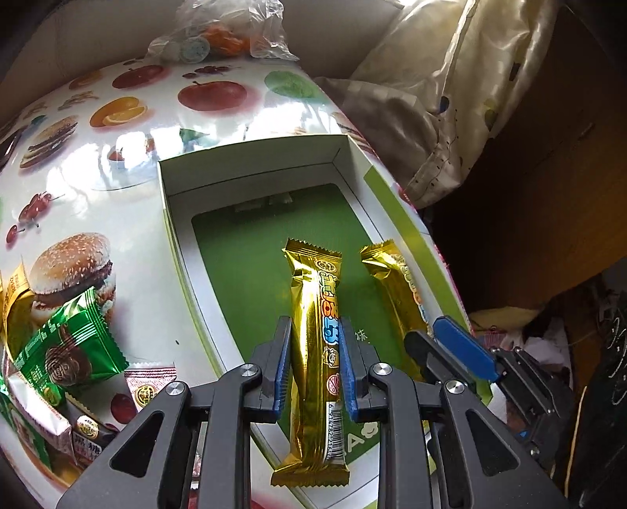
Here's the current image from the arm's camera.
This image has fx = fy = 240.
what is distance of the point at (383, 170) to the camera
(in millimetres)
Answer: 236 millimetres
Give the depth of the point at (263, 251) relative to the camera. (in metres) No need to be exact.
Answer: 0.15 metres
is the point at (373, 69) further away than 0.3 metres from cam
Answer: yep
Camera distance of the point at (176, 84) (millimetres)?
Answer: 202 millimetres
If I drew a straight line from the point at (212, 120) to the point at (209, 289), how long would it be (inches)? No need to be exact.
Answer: 7 inches
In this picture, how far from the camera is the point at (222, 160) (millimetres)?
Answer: 141 millimetres
